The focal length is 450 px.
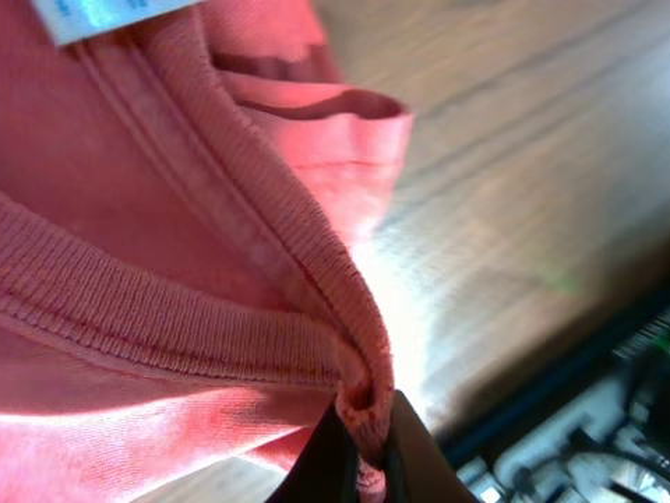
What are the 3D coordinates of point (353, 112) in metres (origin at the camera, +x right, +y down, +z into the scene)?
(0.006, -0.044, 0.144)

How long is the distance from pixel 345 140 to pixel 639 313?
17.9 cm

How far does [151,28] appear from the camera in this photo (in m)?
0.125

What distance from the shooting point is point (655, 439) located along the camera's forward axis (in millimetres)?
195

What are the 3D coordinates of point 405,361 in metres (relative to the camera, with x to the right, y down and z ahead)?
(0.030, 0.047, 0.191)

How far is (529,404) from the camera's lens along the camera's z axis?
8.32 inches

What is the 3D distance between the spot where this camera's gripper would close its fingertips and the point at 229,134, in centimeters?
8.4

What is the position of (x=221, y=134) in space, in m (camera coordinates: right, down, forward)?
(-0.032, -0.033, 0.131)

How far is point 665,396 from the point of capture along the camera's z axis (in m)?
0.189

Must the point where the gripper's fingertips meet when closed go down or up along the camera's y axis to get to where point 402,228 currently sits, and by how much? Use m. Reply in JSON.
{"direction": "up", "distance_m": 0.043}

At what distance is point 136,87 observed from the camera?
0.129m

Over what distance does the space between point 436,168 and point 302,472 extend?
127 mm

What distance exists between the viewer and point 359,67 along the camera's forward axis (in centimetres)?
14.6

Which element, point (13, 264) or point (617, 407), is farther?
point (617, 407)

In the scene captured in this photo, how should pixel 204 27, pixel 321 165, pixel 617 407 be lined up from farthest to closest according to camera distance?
pixel 617 407, pixel 321 165, pixel 204 27

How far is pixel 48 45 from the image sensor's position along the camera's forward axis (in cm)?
12.3

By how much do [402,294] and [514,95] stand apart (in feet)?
0.284

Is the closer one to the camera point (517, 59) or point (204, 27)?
point (204, 27)

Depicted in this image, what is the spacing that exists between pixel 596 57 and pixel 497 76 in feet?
0.151

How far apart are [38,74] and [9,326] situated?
0.069m

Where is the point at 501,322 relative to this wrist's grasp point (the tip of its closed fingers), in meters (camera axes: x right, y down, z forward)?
(0.069, -0.002, 0.105)

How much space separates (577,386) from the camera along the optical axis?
0.205m

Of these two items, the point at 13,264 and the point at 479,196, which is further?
the point at 479,196

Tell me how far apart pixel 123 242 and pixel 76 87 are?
0.044m

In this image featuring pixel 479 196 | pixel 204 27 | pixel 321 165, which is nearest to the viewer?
pixel 204 27

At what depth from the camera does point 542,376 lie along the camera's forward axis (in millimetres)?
218

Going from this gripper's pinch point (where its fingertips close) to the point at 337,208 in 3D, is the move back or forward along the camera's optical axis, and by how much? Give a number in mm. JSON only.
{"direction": "forward", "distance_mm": 65}
